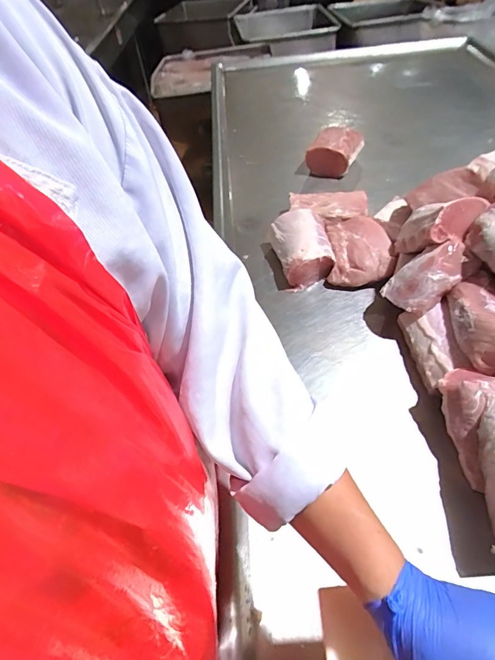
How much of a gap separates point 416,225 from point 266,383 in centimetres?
57.0

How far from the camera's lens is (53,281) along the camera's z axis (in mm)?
168

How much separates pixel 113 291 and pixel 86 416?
6.5 cm

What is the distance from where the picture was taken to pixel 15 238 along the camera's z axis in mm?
154

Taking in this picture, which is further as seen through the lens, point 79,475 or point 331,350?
point 331,350

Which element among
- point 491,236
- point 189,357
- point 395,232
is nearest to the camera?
point 189,357

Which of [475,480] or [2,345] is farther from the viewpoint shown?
[475,480]

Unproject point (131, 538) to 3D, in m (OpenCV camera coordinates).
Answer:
(-0.071, 0.128, 0.238)

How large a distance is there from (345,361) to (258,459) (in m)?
0.415

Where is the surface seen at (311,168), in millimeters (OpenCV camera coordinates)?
(180, -457, 1093)

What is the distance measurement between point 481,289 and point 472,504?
34.0 centimetres

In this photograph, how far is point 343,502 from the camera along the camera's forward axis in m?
0.291

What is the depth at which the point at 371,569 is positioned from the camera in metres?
0.269

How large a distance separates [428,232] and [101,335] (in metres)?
0.644

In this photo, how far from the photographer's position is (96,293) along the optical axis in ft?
0.621

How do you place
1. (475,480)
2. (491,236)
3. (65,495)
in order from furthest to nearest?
(491,236) → (475,480) → (65,495)

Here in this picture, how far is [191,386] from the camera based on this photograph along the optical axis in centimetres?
29.5

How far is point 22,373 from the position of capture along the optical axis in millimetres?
170

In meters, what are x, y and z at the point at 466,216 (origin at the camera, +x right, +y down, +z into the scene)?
(0.374, -0.194, 0.661)

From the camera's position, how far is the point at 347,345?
2.321 ft

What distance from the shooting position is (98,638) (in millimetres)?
214

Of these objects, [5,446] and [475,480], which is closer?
[5,446]

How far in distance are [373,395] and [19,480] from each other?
0.558 m
